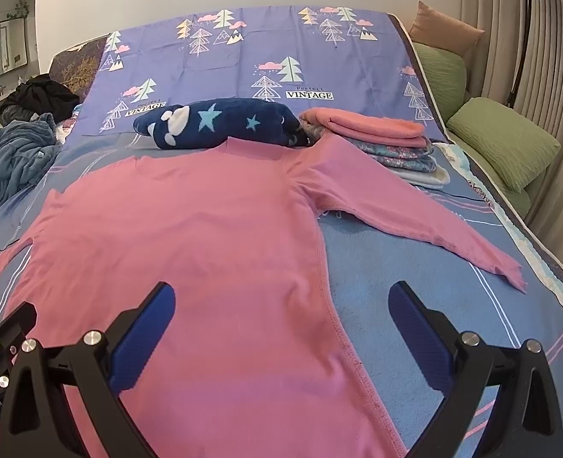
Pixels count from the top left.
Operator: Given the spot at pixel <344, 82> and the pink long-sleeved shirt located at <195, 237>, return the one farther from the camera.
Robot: The spot at pixel <344, 82>
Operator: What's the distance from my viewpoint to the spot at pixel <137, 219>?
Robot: About 11.8 inches
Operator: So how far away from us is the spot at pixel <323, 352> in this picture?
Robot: About 7.1 inches
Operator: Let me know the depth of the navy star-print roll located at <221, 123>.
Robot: About 17.2 inches
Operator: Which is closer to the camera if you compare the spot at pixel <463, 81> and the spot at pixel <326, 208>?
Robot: The spot at pixel <326, 208>
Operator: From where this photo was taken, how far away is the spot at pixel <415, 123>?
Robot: About 15.8 inches
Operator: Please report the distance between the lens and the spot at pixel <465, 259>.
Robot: About 11.1 inches
